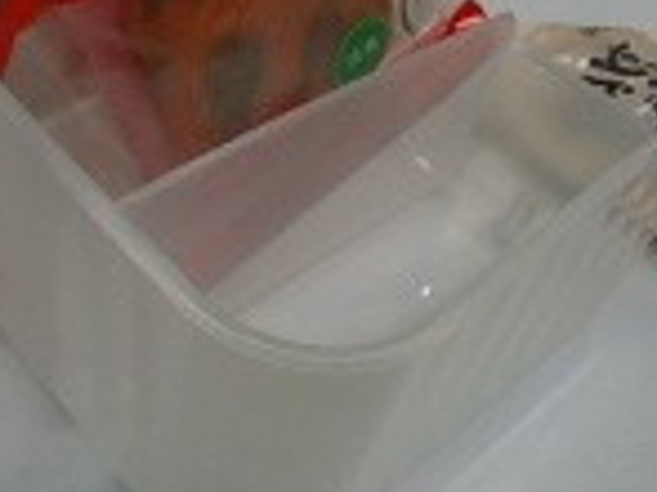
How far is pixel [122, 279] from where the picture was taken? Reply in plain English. Pixel [122, 279] is at a depth of 13.8 centimeters.
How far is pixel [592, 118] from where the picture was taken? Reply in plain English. Pixel [592, 118] is at a depth of 23.7 centimeters.
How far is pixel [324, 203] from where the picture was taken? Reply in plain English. Pixel [324, 203] is at a depth of 23.1 centimeters.
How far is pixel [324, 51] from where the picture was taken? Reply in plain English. Pixel [324, 51] is at a depth of 20.5 centimeters.
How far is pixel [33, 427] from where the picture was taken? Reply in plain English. Pixel [33, 427] is at a depth of 21.1 centimeters.
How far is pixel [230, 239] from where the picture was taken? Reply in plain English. Pixel [230, 239] is at a depth of 21.2 centimeters.
